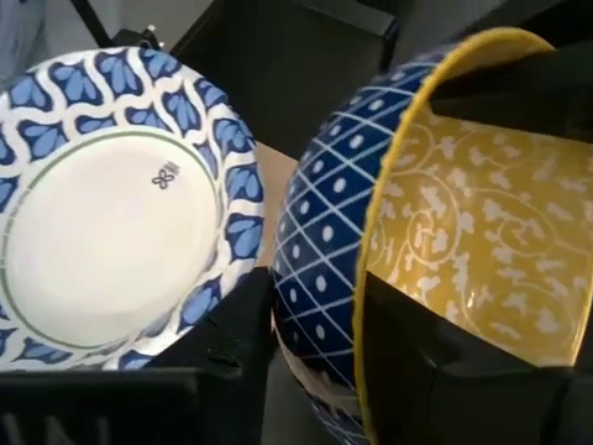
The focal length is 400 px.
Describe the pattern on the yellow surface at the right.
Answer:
It has pale, scrolling vines with small leaf or flower shapes.
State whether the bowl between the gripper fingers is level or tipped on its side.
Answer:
Tipped on its side
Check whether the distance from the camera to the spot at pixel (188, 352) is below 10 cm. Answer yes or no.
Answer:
yes
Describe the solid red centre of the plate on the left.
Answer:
The centre of that plate is white, not red, with a small dark mark on it.
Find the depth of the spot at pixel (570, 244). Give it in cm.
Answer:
14 cm
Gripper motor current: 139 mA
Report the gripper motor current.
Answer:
The gripper motor current is 139 mA.
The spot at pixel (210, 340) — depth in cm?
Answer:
7 cm
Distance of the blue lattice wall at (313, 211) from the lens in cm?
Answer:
8 cm
